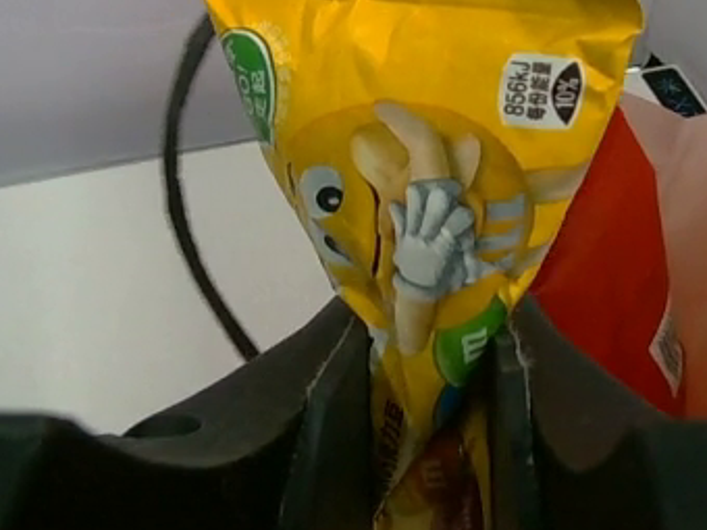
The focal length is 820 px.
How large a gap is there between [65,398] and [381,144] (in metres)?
0.458

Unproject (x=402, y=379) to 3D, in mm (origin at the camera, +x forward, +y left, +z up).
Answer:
(109, -7, -15)

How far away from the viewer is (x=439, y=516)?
12.0 cm

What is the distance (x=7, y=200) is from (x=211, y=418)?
1.861ft

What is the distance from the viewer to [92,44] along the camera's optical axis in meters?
0.580

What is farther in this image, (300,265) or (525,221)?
(300,265)

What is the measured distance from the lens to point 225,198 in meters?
0.592

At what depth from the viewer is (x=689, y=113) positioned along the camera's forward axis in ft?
2.076

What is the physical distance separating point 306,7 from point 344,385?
4.5 cm

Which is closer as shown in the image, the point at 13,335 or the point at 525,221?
the point at 525,221

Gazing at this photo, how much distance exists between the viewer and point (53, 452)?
0.141ft

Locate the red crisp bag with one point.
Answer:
[631,283]

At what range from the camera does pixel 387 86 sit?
9.2 centimetres

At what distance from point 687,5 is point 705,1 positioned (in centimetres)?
2.6

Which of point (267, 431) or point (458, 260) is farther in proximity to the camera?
point (458, 260)

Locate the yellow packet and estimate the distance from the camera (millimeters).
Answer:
(412, 221), 98 millimeters

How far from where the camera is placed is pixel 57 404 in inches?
20.02

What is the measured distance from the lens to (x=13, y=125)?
0.622 meters

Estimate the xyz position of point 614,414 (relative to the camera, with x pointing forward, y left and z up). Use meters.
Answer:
(0.079, -0.026, -0.015)
